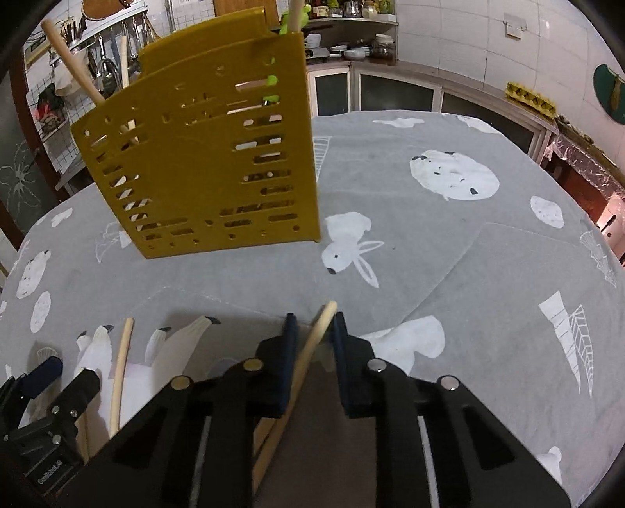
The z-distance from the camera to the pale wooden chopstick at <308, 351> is 11 centimeters.
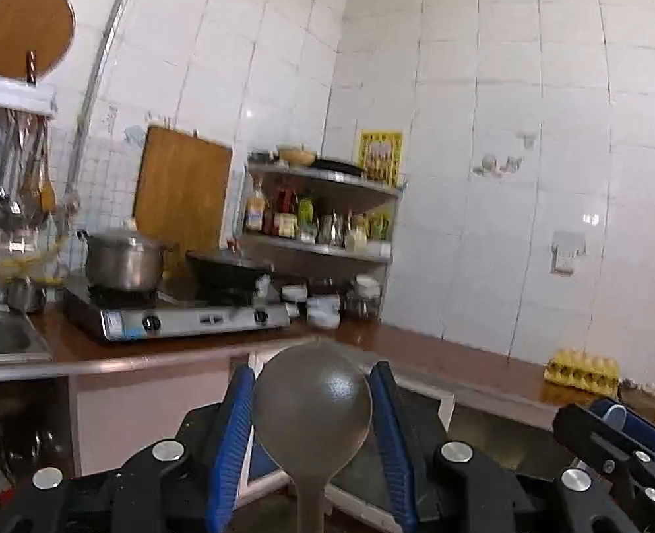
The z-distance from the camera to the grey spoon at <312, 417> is 10 centimeters.
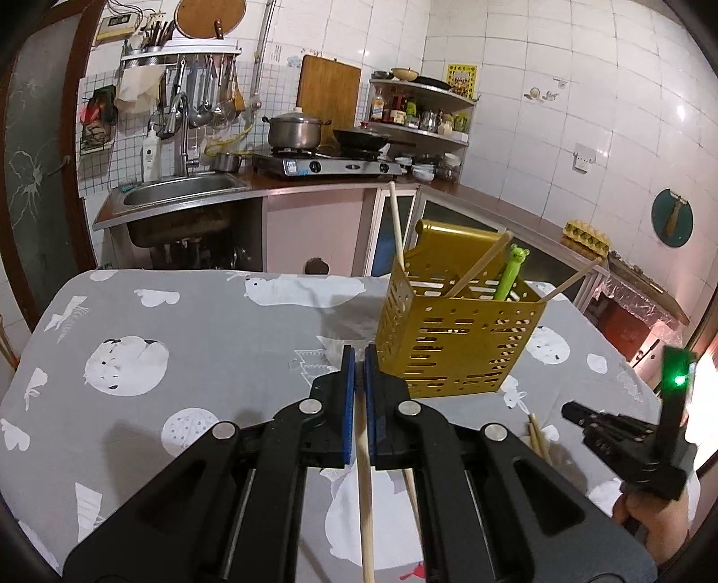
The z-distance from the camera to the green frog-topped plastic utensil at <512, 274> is 28 centimeters.
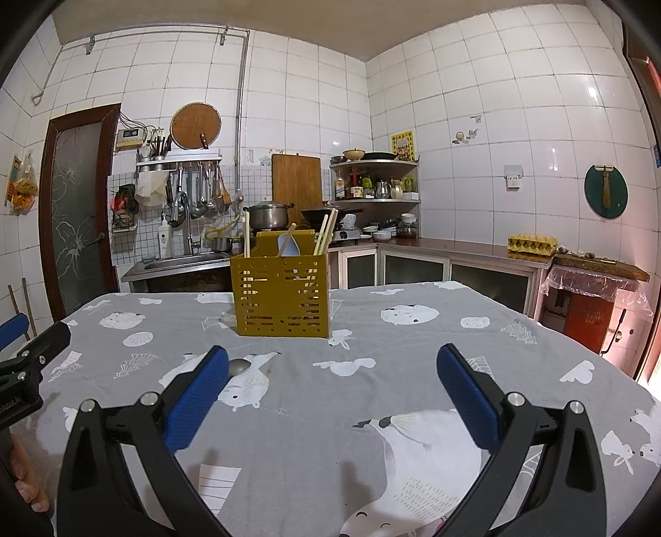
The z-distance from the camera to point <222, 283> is 123 centimeters.
